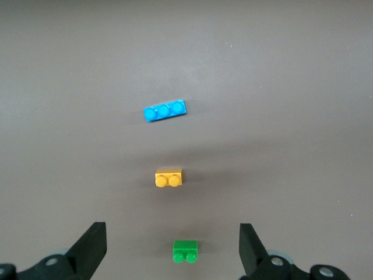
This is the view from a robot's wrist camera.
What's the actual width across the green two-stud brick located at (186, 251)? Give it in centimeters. 6.4 cm
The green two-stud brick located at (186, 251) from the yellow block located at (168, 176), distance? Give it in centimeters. 20.2 cm
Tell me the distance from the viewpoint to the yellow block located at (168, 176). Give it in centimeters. 54.2 cm
